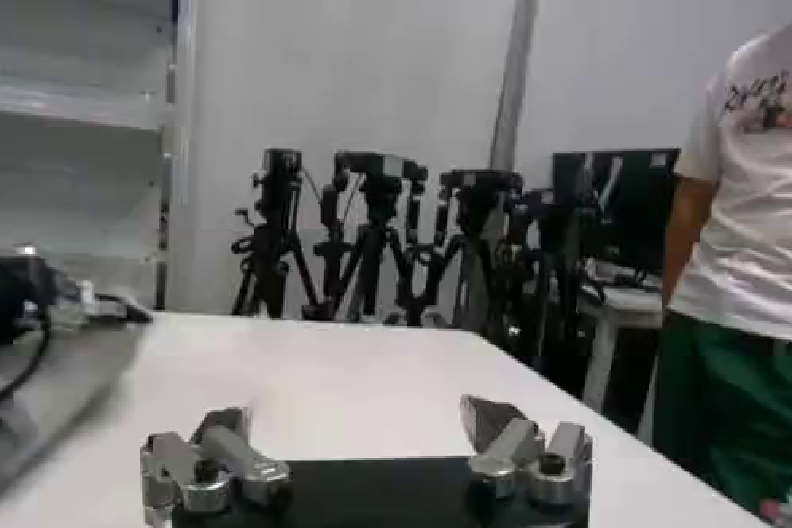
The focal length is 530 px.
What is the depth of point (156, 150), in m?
1.355
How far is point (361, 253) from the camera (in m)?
1.326
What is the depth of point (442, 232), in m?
1.553
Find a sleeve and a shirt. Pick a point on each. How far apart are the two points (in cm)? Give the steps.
Sleeve: at (698, 166), depth ~ 95.0 cm
Shirt: at (765, 280), depth ~ 80.8 cm
Gap in the image plane ~ 21.4 cm
Depth gap = 95.0 - 80.8 = 14.2 cm
Distance = sqrt(gap in the image plane**2 + depth gap**2) = sqrt(21.4**2 + 14.2**2) = 25.7 cm
